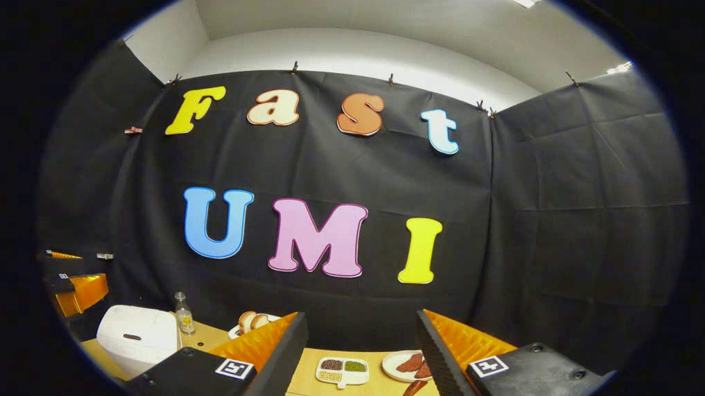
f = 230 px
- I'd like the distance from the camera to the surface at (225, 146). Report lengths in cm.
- approx. 78.9 centimeters
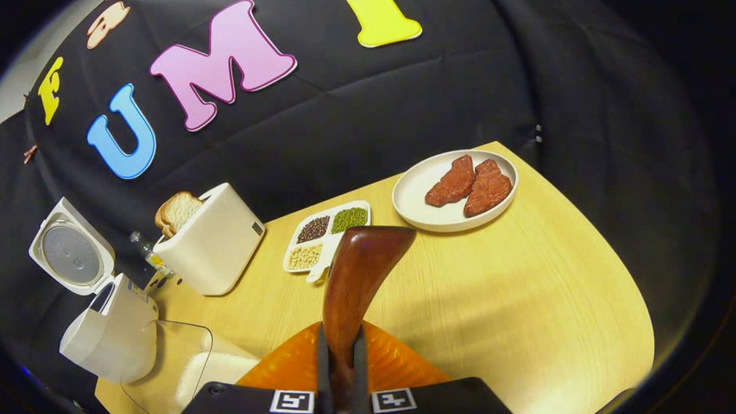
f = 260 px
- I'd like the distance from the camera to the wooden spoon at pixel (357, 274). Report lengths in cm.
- approx. 9.4 centimeters
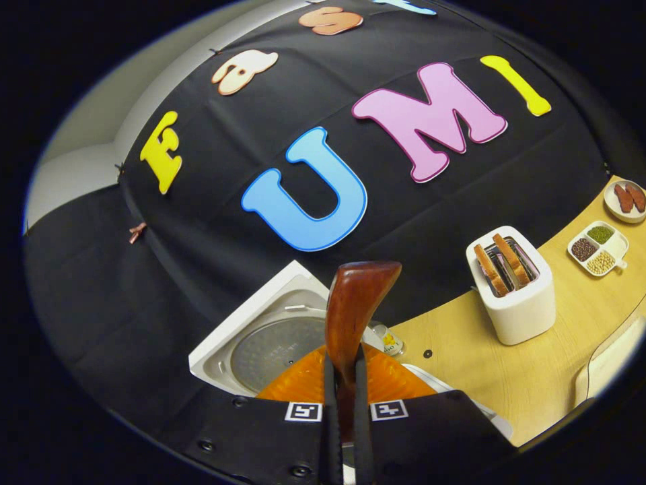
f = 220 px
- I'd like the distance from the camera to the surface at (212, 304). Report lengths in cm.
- approx. 66.9 centimeters
